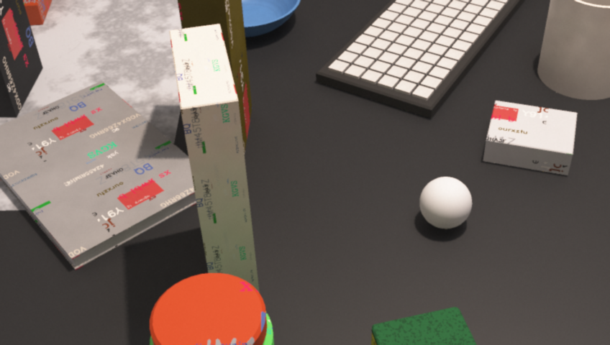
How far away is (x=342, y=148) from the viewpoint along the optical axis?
75.9 centimetres

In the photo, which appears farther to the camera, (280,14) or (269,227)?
(280,14)

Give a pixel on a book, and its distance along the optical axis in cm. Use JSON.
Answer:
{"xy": [93, 172], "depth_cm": 72.3}

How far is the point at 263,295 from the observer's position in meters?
0.628

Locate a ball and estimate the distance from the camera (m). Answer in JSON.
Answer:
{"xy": [445, 203], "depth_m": 0.647}

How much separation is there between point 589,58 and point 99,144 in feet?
1.546

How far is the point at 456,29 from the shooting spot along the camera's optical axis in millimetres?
881

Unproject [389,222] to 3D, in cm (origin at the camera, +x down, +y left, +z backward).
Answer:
(4.2, -7.1, -68.3)

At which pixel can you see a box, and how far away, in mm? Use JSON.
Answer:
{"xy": [215, 149], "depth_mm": 516}

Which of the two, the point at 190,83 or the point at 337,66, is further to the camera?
the point at 337,66

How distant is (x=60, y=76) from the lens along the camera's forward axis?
2.837 ft

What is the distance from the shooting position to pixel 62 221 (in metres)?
0.678

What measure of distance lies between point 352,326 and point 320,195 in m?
0.146

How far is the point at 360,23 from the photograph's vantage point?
0.926 metres

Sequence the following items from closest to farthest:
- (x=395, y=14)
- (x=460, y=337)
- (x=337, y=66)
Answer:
(x=460, y=337) → (x=337, y=66) → (x=395, y=14)

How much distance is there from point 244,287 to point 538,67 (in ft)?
1.638

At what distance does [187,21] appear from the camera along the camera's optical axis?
0.647 meters

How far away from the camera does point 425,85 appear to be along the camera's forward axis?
80.2 cm

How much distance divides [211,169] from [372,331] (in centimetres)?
15.8

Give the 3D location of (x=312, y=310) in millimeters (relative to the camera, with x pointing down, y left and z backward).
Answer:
(105, -6, -615)
